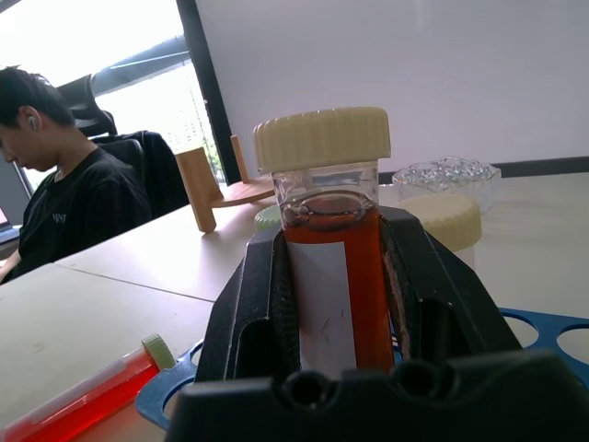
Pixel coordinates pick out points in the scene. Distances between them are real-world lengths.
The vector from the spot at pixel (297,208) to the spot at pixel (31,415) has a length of 23.2 cm.
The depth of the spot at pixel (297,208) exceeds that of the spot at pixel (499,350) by 2.2 cm.
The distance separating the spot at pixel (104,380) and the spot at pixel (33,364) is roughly 14.1 cm.
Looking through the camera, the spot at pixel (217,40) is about 90.7 cm away.
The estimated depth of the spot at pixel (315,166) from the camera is 7.8 cm.
